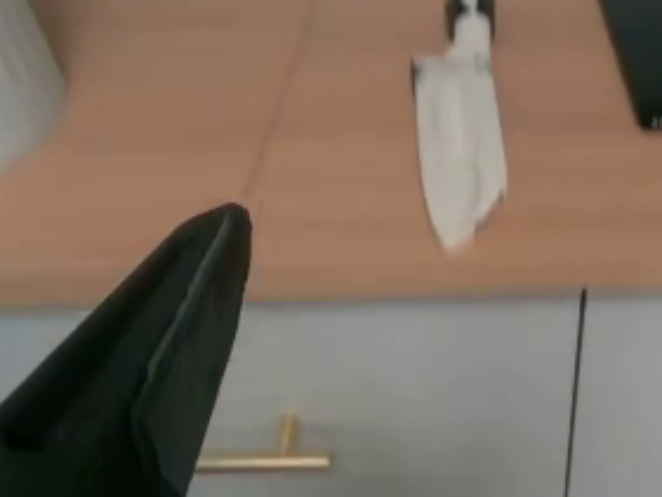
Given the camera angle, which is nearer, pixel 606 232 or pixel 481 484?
pixel 606 232

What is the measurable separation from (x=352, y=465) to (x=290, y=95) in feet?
0.73

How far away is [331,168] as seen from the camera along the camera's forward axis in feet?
1.27

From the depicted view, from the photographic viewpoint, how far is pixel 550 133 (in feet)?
1.26

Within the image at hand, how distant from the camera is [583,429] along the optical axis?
1.452ft

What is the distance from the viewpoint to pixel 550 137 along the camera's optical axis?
0.38 metres

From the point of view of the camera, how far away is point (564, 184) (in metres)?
0.35

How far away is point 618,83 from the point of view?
41.0cm

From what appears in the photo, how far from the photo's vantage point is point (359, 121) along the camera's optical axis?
413 mm

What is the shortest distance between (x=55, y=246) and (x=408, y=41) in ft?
0.75

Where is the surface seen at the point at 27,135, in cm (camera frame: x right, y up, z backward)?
(-15.1, 5.8, -42.9)

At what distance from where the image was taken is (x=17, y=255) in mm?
369

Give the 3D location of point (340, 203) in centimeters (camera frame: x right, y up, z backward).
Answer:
(0.5, 2.1, -36.6)

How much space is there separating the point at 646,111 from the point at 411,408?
20.7 cm

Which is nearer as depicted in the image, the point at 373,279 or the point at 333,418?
the point at 373,279

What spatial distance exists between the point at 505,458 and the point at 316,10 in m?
0.31

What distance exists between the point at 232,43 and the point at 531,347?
263mm

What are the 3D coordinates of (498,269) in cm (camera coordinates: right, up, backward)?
(7.2, -0.9, -32.6)

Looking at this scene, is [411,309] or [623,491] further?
[623,491]

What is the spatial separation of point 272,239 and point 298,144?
6.9cm

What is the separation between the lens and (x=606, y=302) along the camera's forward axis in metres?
0.35
